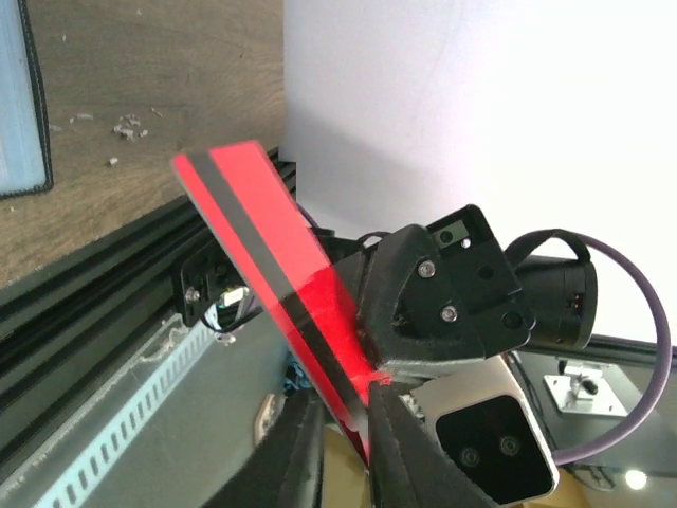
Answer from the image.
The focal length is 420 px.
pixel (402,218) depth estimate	73cm.
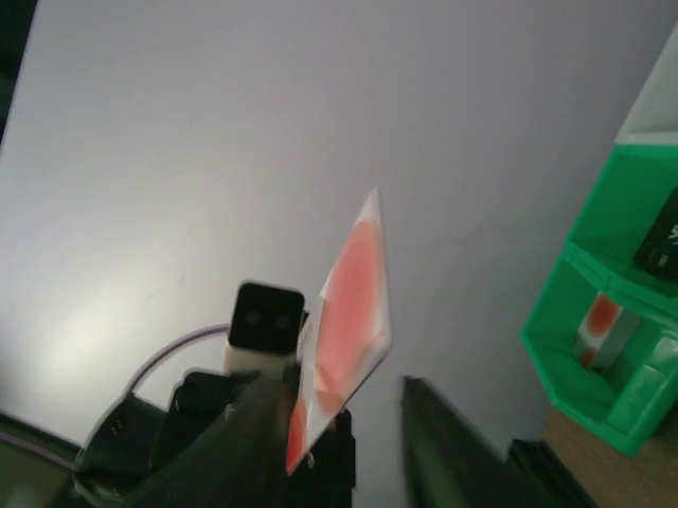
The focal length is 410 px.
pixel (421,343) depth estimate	61cm.
